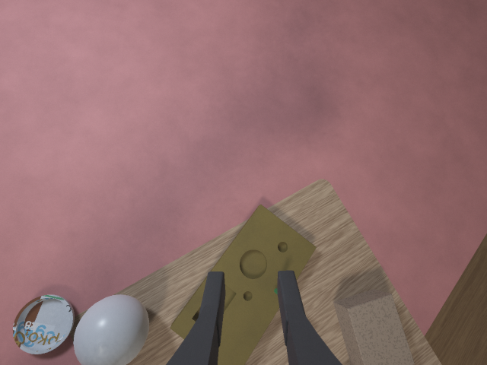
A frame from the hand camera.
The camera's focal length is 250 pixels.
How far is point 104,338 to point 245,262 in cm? 15.7
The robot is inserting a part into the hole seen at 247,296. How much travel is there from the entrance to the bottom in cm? 0.5
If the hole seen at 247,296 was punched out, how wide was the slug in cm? 1.1
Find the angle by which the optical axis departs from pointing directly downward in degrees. 16
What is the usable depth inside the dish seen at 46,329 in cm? 0.8
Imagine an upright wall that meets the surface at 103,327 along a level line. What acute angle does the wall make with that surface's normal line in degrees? 23
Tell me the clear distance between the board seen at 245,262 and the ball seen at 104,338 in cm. 2.3
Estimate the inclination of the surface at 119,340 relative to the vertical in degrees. 65
